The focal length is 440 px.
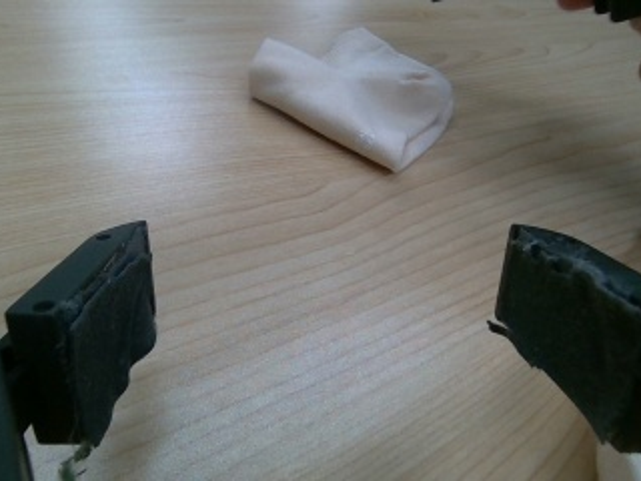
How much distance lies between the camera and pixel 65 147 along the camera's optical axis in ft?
0.517

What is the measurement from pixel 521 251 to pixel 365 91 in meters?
0.141

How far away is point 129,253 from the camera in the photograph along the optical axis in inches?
3.22

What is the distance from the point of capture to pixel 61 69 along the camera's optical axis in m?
0.189

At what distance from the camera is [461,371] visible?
0.138 m

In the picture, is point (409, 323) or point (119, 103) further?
point (119, 103)

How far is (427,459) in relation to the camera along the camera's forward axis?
0.117 meters

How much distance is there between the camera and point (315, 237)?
160 millimetres

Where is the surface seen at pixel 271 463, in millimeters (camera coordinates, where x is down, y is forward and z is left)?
(55, 106, 12)

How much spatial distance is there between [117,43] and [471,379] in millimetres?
223

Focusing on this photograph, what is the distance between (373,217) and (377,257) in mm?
21

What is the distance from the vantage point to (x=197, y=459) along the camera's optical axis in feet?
0.333

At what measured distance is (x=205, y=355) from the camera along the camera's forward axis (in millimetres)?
119

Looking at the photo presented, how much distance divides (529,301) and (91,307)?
0.081 metres

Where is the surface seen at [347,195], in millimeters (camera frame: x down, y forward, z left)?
(-18, 180, -11)

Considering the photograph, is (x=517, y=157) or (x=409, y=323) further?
(x=517, y=157)

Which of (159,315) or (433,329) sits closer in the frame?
(159,315)

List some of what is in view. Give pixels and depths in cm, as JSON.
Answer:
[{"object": "folded sock", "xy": [359, 93], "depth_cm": 20.7}]
